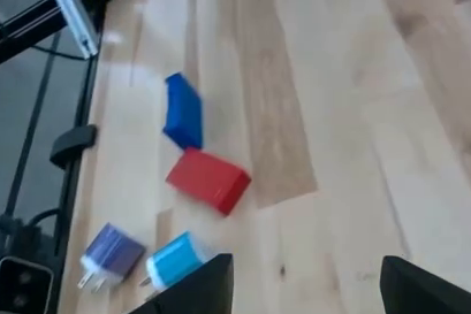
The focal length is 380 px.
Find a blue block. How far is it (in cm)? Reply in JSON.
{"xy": [184, 120], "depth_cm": 30.1}
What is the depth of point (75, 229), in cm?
33.8
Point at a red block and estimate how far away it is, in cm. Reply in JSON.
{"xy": [207, 177], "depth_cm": 27.8}
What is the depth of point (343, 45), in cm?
30.4
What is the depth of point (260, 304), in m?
0.235
